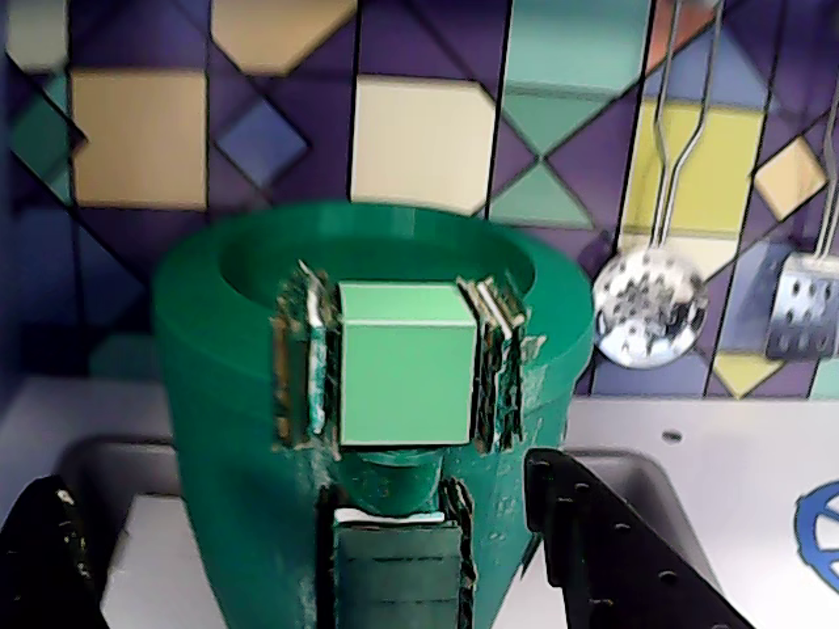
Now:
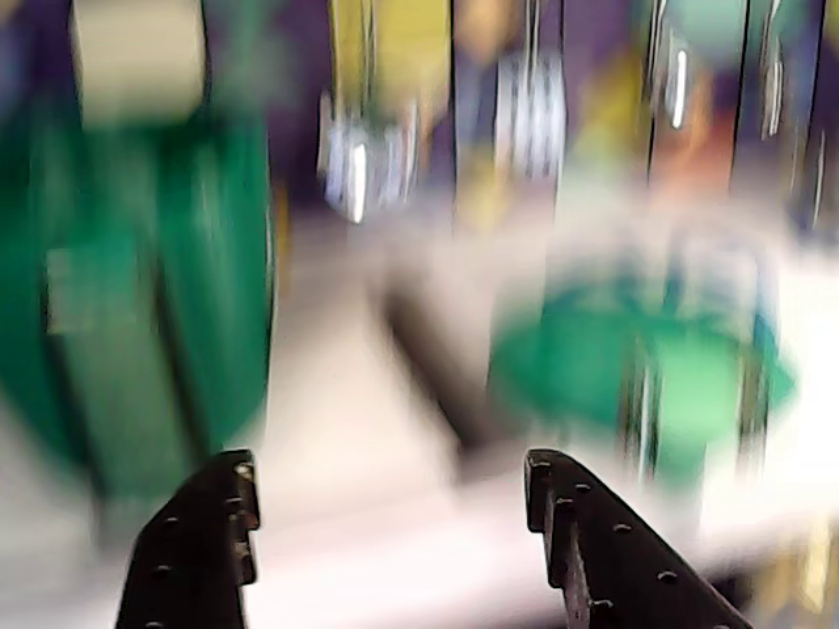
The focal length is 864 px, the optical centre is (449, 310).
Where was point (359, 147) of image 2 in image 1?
[624, 344]
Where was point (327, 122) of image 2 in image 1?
[597, 313]
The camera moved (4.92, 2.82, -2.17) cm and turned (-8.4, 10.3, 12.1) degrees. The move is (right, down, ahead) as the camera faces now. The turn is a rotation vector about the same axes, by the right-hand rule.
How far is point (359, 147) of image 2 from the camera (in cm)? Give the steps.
Match in image 1: (624, 344)
Lens distortion: small
Without the rotation = (624, 344) rotated by (8.4, -10.3, -12.1) degrees = (458, 197)
Disparity in x = 458 - 359 = 99 px
Pixels from centre = 458 - 449 = 9 px
Depth = (focal length * move right - pixels from centre * move ahead) / disparity = (864 * 4.92 - 9 * (-2.17)) / 99 = (4250.88 - (-19.53)) / 99 = 4270.41 / 99 = 43.1 cm
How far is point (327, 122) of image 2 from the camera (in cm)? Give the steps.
Match in image 1: (597, 313)
Lens distortion: small
Without the rotation = (597, 313) rotated by (8.4, -10.3, -12.1) degrees = (426, 172)
Disparity in x = 426 - 327 = 99 px
Pixels from centre = 426 - 449 = -23 px
Depth = (focal length * move right - pixels from centre * move ahead) / disparity = (864 * 4.92 - (-23) * (-2.17)) / 99 = (4250.88 - 49.91) / 99 = 4200.97 / 99 = 42.4 cm
